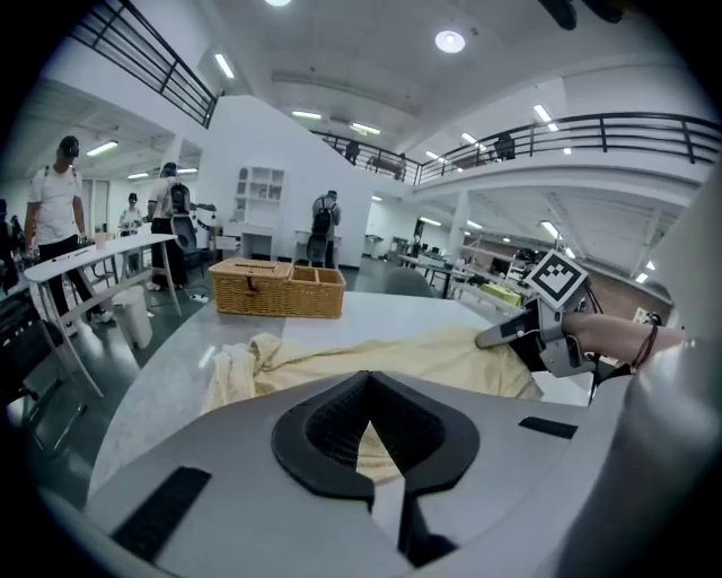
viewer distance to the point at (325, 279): 0.49 metres
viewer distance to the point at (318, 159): 3.01 metres
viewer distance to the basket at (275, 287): 0.34 metres
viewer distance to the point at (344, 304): 0.51 metres
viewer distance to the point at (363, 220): 3.80 metres
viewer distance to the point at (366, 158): 5.08 metres
